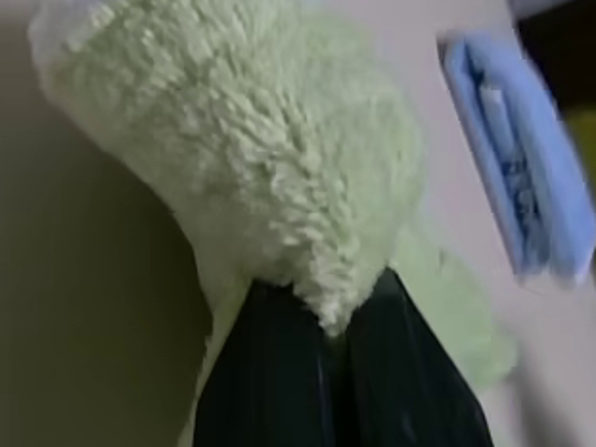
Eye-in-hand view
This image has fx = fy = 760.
What's farther from the viewpoint: the spot at pixel (x=384, y=117) or the spot at pixel (x=54, y=446)?
the spot at pixel (x=54, y=446)
The spot at pixel (x=261, y=357) to the spot at pixel (x=384, y=117), how far?
approx. 5 cm
Distance of the spot at pixel (x=401, y=125) from the lens?
approx. 12 cm
The spot at pixel (x=439, y=146) — depth?
approx. 47 cm
Of the spot at pixel (x=4, y=33) and the spot at pixel (x=261, y=357), which has the smaller depth?
the spot at pixel (x=261, y=357)
If I drew a straight line from the spot at pixel (x=4, y=33) to the spot at pixel (x=401, y=125), how long would it be?
approx. 11 cm
I'm wondering how far the spot at pixel (x=54, y=446) is from the spot at pixel (x=439, y=146).
approx. 36 cm
